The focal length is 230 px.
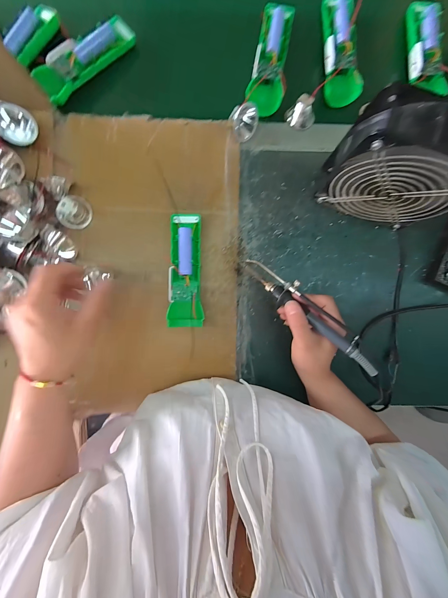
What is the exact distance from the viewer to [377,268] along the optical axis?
1.125 ft

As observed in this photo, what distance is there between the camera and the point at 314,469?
203 mm

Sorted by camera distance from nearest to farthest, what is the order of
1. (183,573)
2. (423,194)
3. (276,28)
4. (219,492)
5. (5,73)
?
(183,573), (219,492), (423,194), (5,73), (276,28)

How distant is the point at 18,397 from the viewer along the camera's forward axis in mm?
229

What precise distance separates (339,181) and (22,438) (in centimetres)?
44.9

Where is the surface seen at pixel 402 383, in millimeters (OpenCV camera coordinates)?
(404, 191, 515)

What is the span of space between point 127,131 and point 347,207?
0.336 m

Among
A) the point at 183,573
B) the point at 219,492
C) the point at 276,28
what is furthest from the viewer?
the point at 276,28

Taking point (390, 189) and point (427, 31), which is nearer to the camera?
point (390, 189)

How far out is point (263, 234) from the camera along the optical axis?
13.69 inches

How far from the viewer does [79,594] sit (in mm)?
133

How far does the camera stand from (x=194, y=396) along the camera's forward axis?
0.280 m

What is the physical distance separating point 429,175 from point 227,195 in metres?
0.231

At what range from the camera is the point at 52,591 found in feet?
0.438

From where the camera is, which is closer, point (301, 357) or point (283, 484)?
point (283, 484)

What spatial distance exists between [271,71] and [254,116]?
67 millimetres

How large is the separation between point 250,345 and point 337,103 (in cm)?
37.3

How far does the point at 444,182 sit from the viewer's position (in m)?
0.223

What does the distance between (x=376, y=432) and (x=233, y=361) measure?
20.2 centimetres

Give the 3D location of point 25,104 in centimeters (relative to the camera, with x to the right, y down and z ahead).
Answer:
(-27.3, -26.7, 31.2)

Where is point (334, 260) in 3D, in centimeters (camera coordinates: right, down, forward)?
(16.9, -5.9, 34.7)

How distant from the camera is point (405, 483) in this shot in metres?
0.186

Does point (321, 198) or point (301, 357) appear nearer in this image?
point (301, 357)
